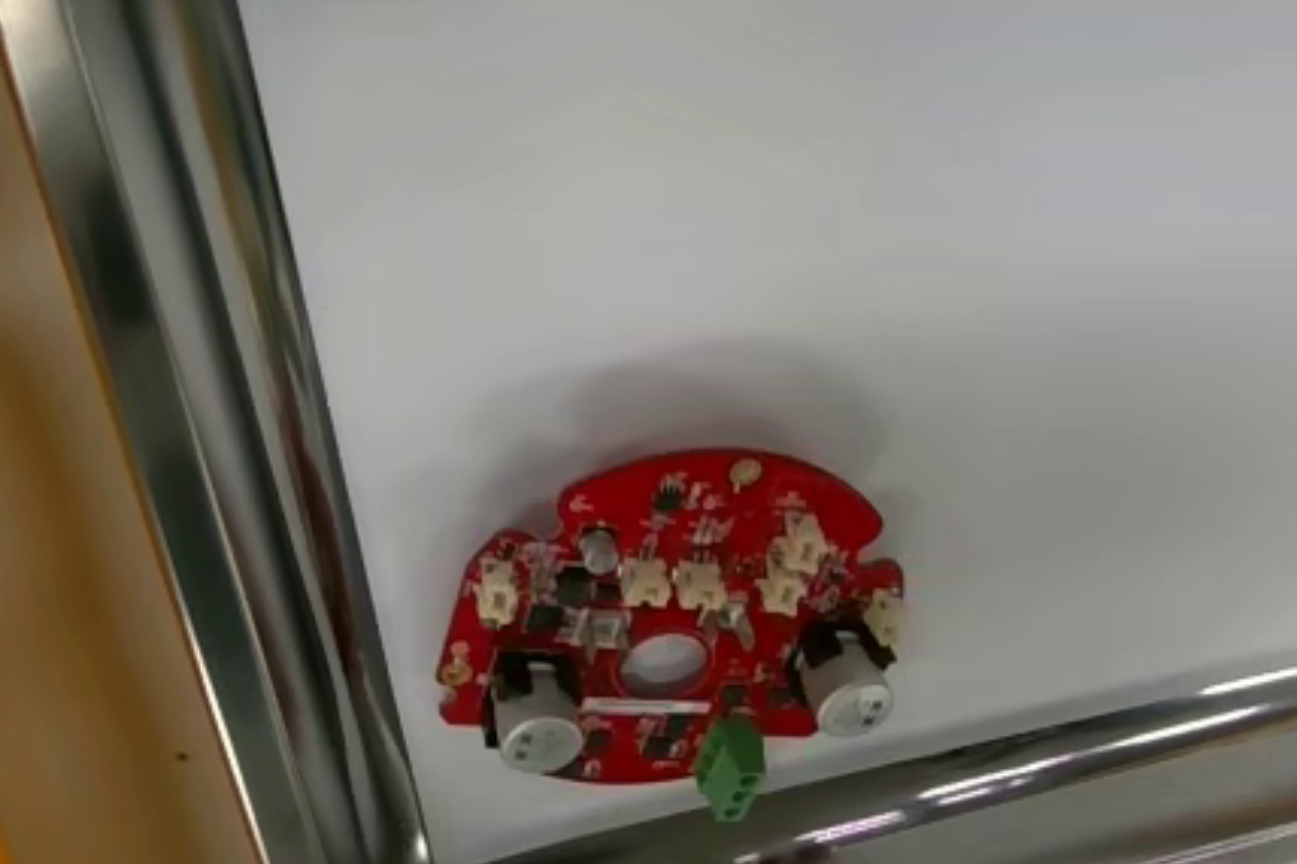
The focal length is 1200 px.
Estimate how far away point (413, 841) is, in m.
0.251
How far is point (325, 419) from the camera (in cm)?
21.2
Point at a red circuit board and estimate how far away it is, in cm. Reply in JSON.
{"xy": [743, 559], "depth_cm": 22.7}
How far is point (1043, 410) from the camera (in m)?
0.240
